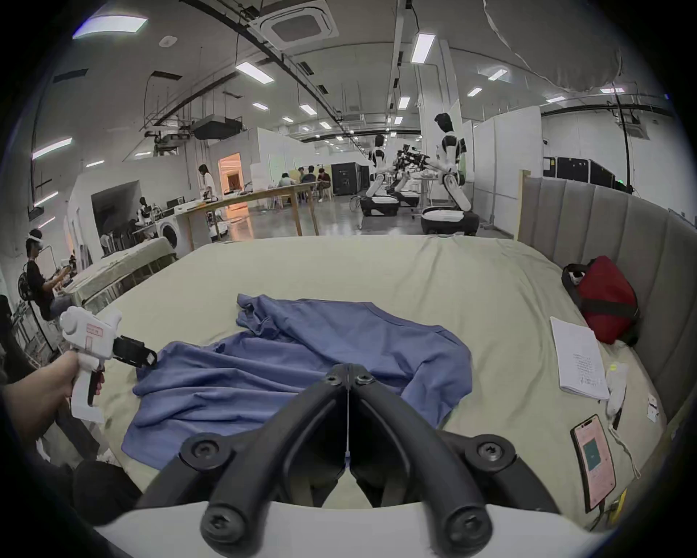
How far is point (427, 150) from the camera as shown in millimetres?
4591

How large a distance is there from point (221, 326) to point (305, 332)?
0.792ft

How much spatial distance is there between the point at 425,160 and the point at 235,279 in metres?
2.156

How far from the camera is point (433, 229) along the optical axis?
2263 millimetres

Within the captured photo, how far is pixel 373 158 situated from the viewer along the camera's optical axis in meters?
3.296

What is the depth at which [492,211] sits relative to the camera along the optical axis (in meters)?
2.651

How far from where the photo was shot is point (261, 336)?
0.388 metres

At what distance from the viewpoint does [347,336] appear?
1.244 feet

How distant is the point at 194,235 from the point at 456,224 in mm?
3363

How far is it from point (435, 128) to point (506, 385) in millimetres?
6149

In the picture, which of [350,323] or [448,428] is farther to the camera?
[350,323]

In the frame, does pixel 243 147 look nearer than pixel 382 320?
No

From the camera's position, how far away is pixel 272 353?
0.346 metres

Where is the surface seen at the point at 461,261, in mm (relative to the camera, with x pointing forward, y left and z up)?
(663, -402, 64)

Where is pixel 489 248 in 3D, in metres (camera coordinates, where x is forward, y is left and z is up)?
(0.760, -0.613, 0.135)

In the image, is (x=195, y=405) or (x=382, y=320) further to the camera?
(x=382, y=320)

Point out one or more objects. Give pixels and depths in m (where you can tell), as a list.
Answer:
- grey headboard (602,226)
- shirt (300,366): 0.324 m

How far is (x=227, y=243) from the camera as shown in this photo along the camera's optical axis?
1216 millimetres
